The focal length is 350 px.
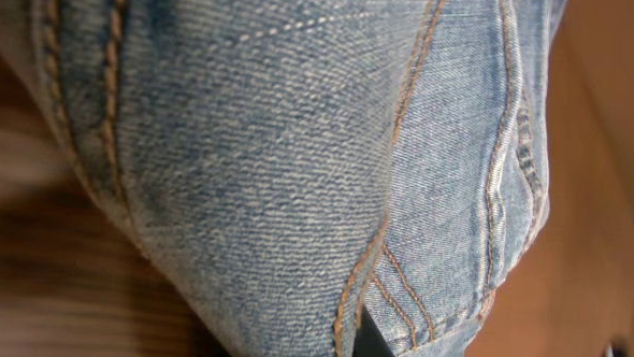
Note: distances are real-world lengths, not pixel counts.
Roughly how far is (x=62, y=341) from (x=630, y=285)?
1.062 metres

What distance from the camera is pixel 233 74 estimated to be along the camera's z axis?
69mm

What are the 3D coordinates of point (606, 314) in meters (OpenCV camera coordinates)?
(0.541, 0.254, 0.661)

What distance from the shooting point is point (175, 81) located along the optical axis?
0.218ft

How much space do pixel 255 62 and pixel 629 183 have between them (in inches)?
32.42

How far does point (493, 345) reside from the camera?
0.331m

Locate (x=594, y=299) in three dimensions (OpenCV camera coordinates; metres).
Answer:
(0.464, 0.202, 0.590)

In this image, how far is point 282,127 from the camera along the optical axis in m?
0.073

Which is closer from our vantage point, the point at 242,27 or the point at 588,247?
the point at 242,27

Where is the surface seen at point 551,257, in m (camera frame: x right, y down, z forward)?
(0.279, 0.094, 0.420)

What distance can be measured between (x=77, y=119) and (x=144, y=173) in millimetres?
16

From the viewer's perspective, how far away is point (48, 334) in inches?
4.09

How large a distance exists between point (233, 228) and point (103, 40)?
0.043 meters

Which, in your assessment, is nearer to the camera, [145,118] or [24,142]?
[145,118]

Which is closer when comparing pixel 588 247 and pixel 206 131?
pixel 206 131

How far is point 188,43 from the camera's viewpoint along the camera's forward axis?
0.215 feet

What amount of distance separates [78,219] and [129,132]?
0.187 feet

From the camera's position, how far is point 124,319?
11.7cm

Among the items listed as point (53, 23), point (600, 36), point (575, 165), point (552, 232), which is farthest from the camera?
point (575, 165)

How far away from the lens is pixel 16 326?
3.89 inches

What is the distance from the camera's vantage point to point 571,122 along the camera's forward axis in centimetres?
41.5

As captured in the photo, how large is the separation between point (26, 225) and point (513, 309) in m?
0.397

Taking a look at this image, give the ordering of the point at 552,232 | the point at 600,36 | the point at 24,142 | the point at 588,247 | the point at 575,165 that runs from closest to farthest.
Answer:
1. the point at 24,142
2. the point at 600,36
3. the point at 552,232
4. the point at 575,165
5. the point at 588,247
